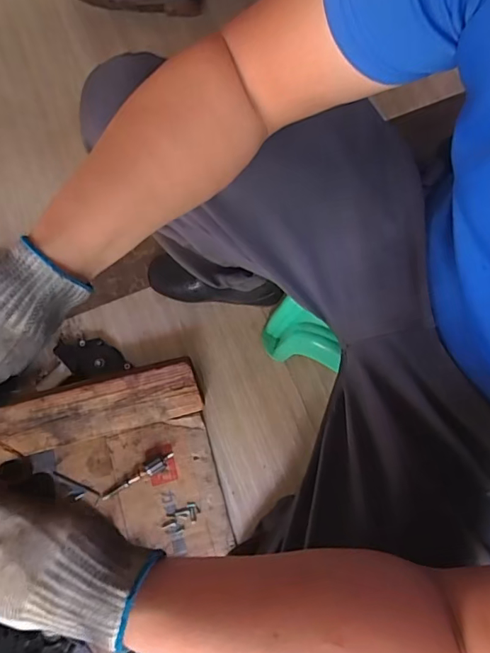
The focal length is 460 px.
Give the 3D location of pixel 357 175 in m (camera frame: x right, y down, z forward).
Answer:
(0.107, -0.144, 0.436)

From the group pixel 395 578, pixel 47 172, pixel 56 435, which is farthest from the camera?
pixel 47 172

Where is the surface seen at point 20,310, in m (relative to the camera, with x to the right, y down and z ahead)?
(-0.142, -0.010, 0.288)

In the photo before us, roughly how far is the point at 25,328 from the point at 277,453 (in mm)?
589

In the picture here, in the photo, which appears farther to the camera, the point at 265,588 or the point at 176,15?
the point at 176,15

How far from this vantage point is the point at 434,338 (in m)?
0.41

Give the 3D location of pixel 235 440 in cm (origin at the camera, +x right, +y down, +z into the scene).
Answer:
(-1.7, 19.9, 79.9)

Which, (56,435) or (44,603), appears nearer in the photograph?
(44,603)

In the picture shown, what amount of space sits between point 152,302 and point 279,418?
0.32 m

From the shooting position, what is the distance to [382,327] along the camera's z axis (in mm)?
455

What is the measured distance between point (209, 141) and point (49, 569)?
298 mm

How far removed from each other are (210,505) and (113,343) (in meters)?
0.33

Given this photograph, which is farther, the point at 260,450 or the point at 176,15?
the point at 176,15

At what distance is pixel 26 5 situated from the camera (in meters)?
1.03

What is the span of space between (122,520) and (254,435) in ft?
0.85

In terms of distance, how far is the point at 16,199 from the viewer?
2.890ft

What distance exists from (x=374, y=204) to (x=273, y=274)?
12.5cm

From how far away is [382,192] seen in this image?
446 mm

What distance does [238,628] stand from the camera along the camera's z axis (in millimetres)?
258

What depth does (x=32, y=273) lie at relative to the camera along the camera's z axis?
294 millimetres

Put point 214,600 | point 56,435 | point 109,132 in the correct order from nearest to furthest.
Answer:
1. point 214,600
2. point 109,132
3. point 56,435

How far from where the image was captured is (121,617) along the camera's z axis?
24.2 cm

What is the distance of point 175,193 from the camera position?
0.35 m
